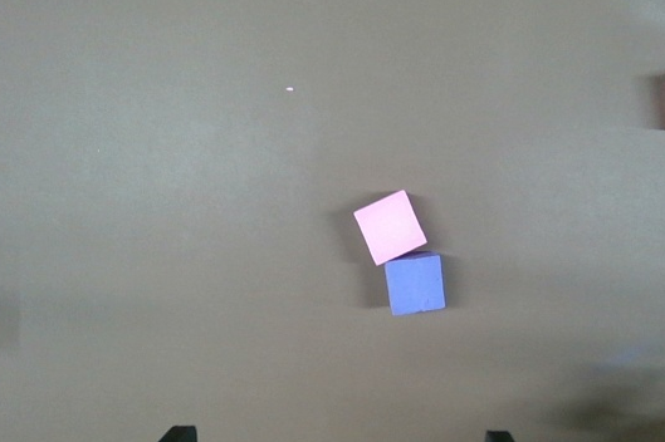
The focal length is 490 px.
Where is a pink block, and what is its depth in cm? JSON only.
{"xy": [389, 222], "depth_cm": 51.8}
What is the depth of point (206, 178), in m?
0.57
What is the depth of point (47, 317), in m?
0.59
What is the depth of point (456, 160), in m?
0.57
